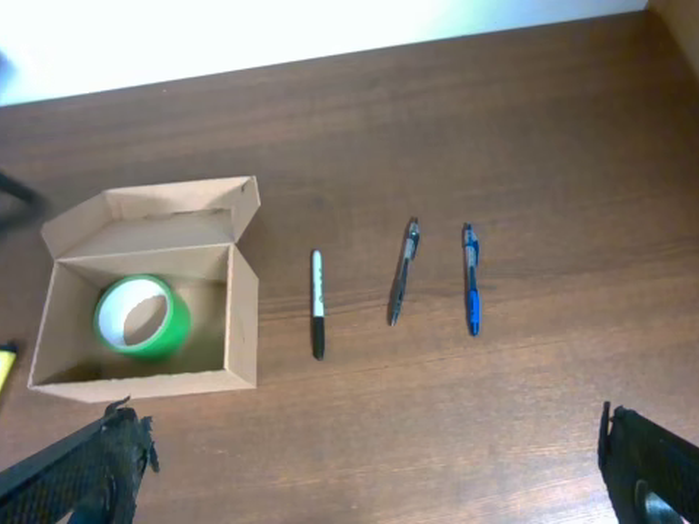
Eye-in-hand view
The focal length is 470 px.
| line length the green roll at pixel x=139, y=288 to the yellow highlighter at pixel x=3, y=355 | 17.7 cm |
